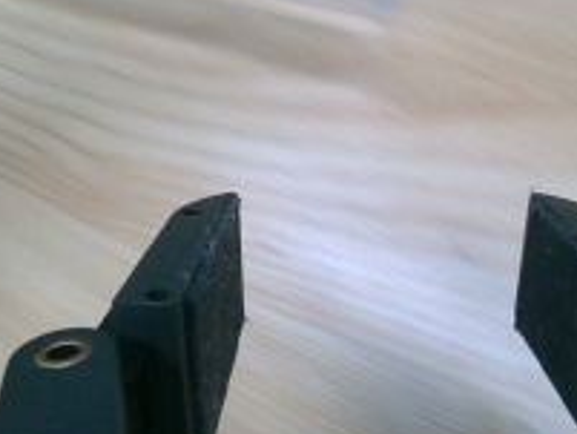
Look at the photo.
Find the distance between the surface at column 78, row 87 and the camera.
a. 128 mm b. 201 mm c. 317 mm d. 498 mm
b
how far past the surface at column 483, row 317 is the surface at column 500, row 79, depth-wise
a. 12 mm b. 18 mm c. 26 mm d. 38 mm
d
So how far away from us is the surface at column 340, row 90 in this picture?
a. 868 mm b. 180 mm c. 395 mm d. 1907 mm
b
